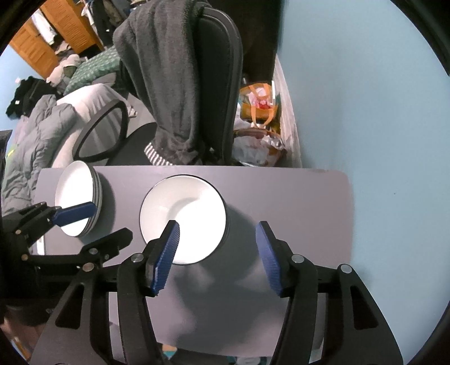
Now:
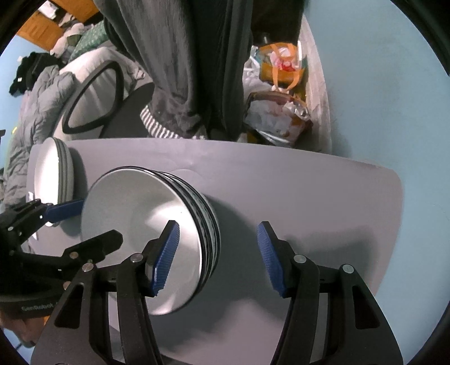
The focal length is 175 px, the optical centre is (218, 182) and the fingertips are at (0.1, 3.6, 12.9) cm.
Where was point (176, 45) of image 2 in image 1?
[184, 98]
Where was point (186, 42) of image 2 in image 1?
[194, 97]
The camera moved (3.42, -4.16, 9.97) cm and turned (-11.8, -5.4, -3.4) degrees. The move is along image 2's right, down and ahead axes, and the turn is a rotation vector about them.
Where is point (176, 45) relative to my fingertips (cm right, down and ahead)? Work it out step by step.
Same point in image 1: (184, 98)
Lens distortion: too large to triangulate
Depth by eye ~ 19.2 cm
Right of the camera ~ -6.2 cm
Down from the camera ~ -20.2 cm
From the fingertips = (right, down, depth) - fingertips = (-6.2, -20.2, 19.2) - (0.1, 3.6, 12.9) = (-6.3, -23.8, 6.3) cm
Is that point where the fingertips would close? no
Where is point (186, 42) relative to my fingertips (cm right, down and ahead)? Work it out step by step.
Same point in image 1: (194, 97)
Lens distortion: too large to triangulate
Depth by eye ~ 17.4 cm
Right of the camera ~ -4.2 cm
Down from the camera ~ -18.7 cm
From the fingertips = (right, down, depth) - fingertips = (-4.2, -18.7, 17.4) - (0.1, 3.6, 12.9) = (-4.3, -22.3, 4.5) cm
Is that point where the fingertips would close? no
